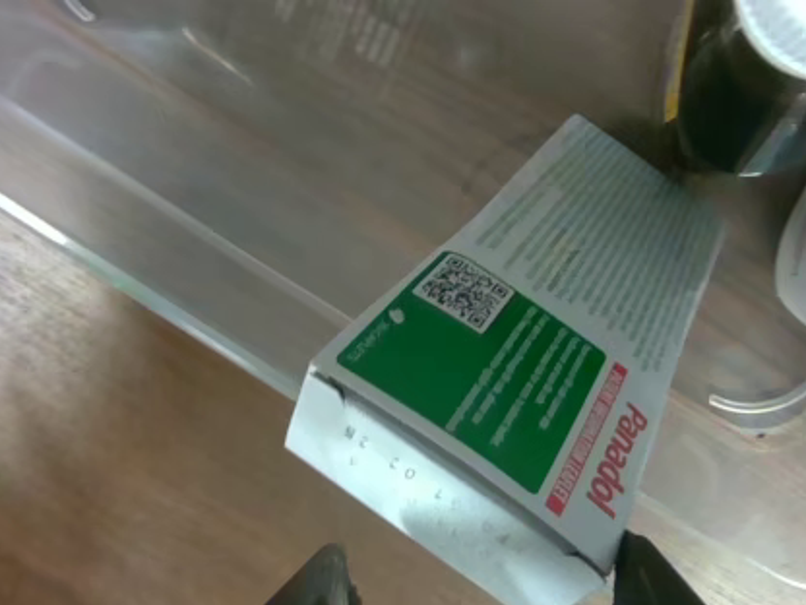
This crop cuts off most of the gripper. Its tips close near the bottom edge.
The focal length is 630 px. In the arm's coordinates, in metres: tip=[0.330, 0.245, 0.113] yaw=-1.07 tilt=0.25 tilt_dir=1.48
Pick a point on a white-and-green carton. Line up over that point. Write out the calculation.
White-and-green carton: at (485, 398)
Where the gripper would land: (457, 567)
Gap right in the image ≈ 0.002 m
Gap up in the image ≈ 0.025 m
Image right, in the arm's axes = (cos(yaw), sin(yaw)) = (cos(-1.07), sin(-1.07)) = (0.480, -0.877)
Image up, in the arm's axes = (-sin(yaw), cos(yaw)) = (0.877, 0.480)
Move = gap right × image right + gap up × image up = 0.002 × (0.480, -0.877) + 0.025 × (0.877, 0.480) = (0.023, 0.010) m
New position = tip + move = (0.330, 0.245) + (0.023, 0.010) = (0.353, 0.255) m
Length of the move = √(0.023² + 0.010²) = 0.025 m
Lined up already (within 0.02 m)? 0.025 ≥ 0.02, so no
